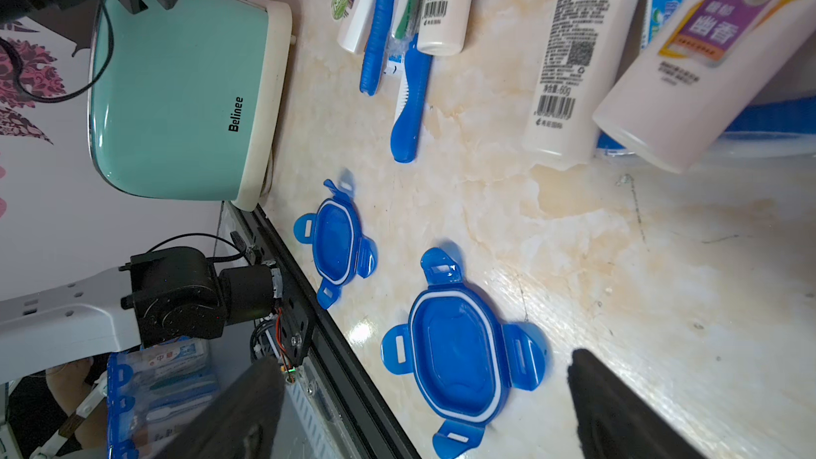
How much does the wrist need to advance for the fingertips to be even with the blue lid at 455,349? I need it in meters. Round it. Approx. 0.10 m
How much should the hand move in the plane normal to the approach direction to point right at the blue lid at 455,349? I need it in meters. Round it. 0.02 m to the right and 0.11 m down
